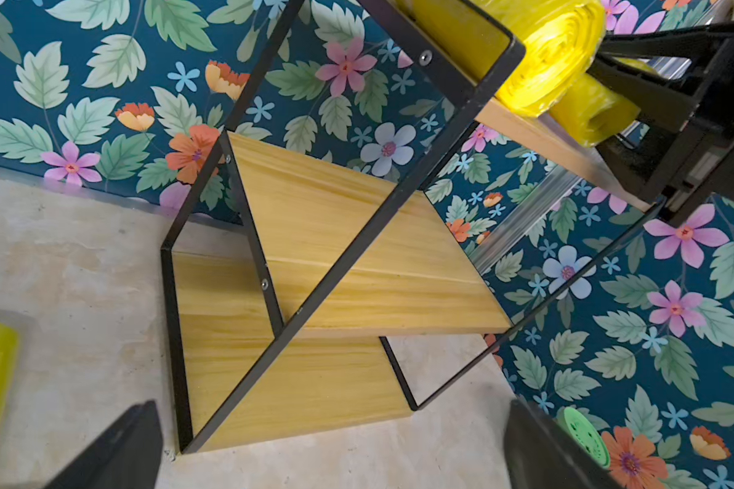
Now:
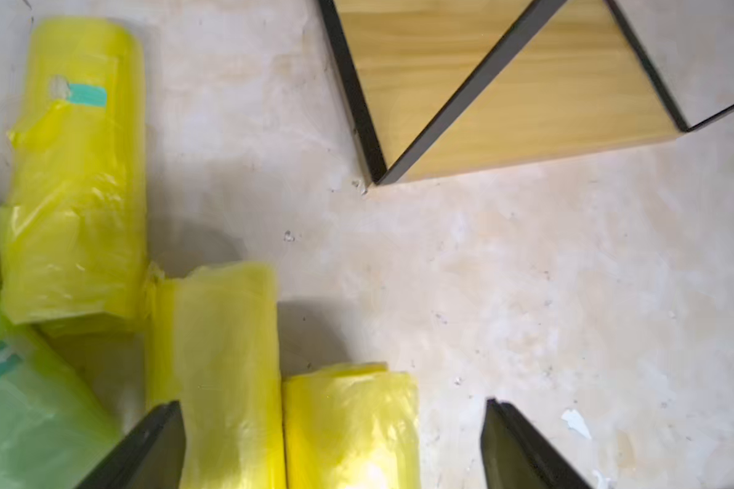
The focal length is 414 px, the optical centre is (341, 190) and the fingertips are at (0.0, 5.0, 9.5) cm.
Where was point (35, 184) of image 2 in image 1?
out of view
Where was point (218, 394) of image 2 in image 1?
out of view
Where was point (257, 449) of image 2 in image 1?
out of view
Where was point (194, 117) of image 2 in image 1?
[45, 394]
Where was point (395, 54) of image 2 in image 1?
[215, 347]
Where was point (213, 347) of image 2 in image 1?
out of view
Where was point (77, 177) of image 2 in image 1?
out of view
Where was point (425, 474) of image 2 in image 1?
out of view
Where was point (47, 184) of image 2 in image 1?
out of view
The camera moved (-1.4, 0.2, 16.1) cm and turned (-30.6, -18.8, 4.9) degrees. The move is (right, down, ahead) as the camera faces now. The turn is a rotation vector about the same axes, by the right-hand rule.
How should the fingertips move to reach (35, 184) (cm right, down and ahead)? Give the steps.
In image 1: out of view, so can't triangulate
Estimated depth ≈ 16.7 cm
Right of the camera = (x − centre x) × depth / focal length = (35 − 341) × 16.7 / 414 = -12.3 cm
Down from the camera = (y − centre y) × depth / focal length = (184 − 190) × 16.7 / 414 = -0.2 cm
Offset = (right, down, depth) − fingertips = (-12.3, -0.2, 16.7) − (0.0, 5.0, 9.5) = (-12.3, -5.2, 7.2) cm
Between the fingers? no
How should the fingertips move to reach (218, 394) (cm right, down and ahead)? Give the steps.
In image 1: out of view, so can't triangulate
Estimated depth ≈ 15.2 cm
Right of the camera ≈ -4.5 cm
Down from the camera ≈ 7.0 cm
Offset = (right, down, depth) − fingertips = (-4.5, 7.0, 15.2) − (0.0, 5.0, 9.5) = (-4.5, 2.0, 5.7) cm
Between the fingers? no
